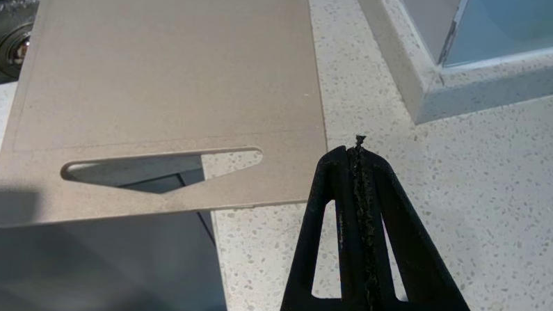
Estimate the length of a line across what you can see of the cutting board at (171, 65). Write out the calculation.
Physical span ≈ 24.8 cm
Endpoints: (20, 78), (314, 54)
Span in the image = √((314 - 20)² + (78 - 54)²) = 295 px
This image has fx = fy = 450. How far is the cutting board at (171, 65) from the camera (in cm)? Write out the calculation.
Distance from the camera = focal length · physical span / span in the image = 450 · 24.8 / 295 = 37.8 cm
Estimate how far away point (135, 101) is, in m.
0.361
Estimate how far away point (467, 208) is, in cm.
32.1
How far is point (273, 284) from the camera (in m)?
0.294
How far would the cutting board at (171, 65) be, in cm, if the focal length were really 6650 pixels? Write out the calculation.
Distance from the camera = focal length · physical span / span in the image = 6650 · 24.8 / 295 = 559.1 cm
